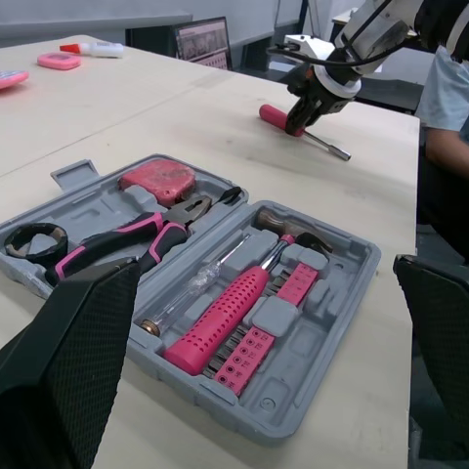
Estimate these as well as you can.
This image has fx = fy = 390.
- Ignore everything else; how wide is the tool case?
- 13.0 centimetres.
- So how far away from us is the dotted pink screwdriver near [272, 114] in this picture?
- 59.0 centimetres.
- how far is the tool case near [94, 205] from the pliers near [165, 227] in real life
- 7.1 centimetres.
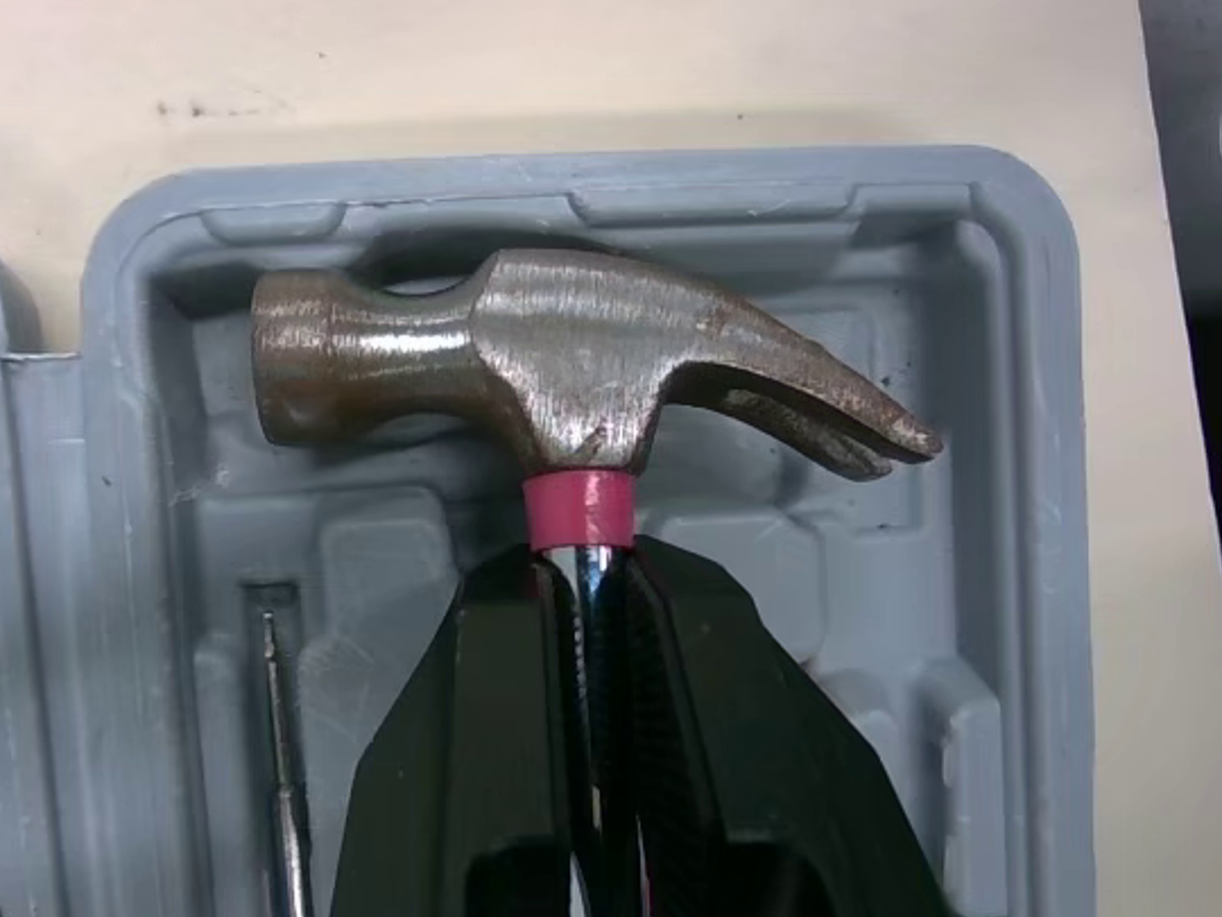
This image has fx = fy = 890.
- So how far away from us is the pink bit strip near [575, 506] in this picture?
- 9.4 centimetres.
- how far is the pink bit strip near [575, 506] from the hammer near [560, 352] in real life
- 1.6 centimetres.
